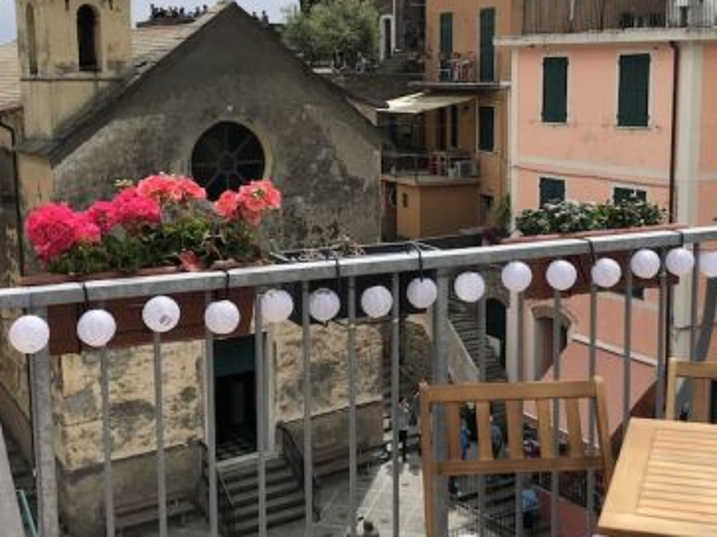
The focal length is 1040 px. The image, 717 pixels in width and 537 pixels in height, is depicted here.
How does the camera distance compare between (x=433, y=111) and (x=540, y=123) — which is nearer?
(x=540, y=123)

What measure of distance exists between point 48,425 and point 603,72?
19.9 m

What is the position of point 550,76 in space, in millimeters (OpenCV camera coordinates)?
(4343, -4368, 23206)

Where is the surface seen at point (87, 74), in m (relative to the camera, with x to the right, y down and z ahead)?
(-5.04, -3.64, 19.65)

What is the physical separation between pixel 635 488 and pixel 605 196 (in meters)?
19.6

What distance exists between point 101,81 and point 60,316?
17105mm

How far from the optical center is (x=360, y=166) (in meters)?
21.1

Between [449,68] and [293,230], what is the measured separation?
1195cm

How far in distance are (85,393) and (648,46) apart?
41.8ft

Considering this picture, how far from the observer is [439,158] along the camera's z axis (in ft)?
99.7

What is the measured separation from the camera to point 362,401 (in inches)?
844

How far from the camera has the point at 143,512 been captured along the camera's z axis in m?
18.8

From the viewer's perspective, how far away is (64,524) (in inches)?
744

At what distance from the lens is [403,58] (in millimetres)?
33893

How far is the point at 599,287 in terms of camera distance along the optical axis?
4.08 metres

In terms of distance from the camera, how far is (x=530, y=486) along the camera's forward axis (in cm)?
1742

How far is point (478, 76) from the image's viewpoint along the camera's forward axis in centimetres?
2967

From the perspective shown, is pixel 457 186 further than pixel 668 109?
Yes

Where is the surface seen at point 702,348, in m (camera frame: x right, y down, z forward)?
(1.50, 0.35, 4.47)

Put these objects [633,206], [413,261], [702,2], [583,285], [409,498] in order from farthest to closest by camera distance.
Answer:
[702,2], [409,498], [633,206], [583,285], [413,261]

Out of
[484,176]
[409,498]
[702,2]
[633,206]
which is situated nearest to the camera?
[633,206]

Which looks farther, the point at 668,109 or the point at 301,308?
the point at 668,109

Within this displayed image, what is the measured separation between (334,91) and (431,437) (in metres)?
17.6
